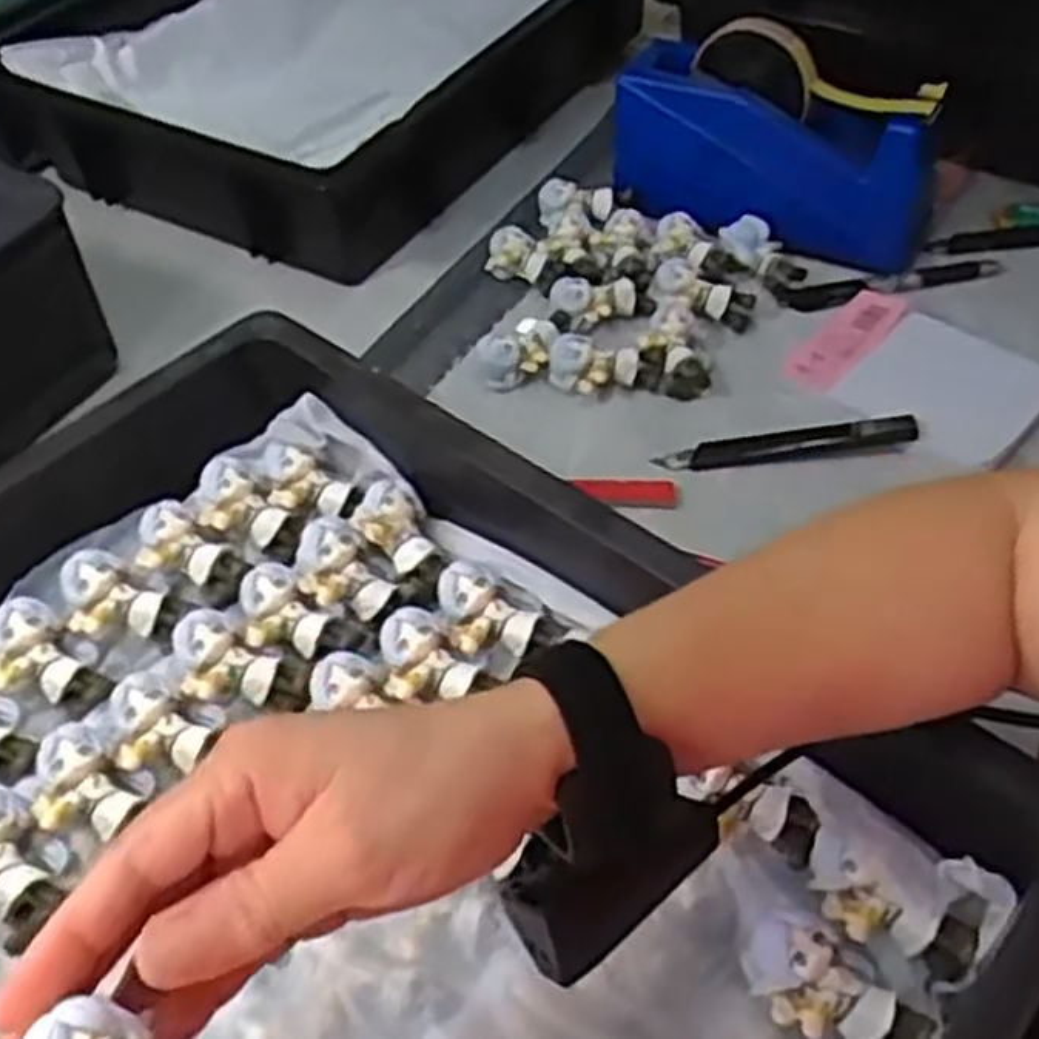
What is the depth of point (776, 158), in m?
0.66
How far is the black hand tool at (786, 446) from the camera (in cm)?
61.1
